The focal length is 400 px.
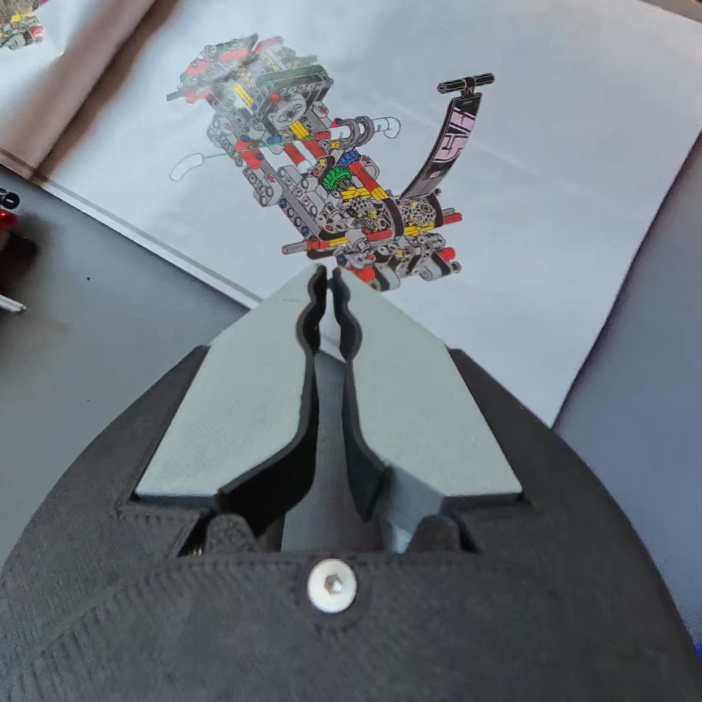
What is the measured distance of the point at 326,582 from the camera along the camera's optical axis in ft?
0.180

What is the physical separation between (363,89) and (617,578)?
0.617 ft

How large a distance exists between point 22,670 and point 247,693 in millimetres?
25

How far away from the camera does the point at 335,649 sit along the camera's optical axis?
1.90 inches

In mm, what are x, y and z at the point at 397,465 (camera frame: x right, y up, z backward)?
(8, -19, -71)

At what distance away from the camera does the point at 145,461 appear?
70mm

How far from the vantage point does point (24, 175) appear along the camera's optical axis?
0.167 metres

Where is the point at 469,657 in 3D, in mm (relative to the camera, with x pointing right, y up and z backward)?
(13, -33, -49)

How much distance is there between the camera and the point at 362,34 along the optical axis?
173 millimetres

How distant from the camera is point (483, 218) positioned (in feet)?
0.533

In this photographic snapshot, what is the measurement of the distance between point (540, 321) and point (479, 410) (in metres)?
0.091

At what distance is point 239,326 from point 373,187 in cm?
9.9

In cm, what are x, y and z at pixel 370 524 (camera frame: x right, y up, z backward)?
(0.6, -6.2, -15.4)

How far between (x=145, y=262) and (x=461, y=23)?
0.181 m

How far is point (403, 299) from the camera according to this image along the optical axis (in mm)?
161

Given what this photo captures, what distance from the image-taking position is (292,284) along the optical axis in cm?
12.0

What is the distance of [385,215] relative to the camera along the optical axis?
164 millimetres

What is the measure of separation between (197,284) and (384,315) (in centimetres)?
9.8
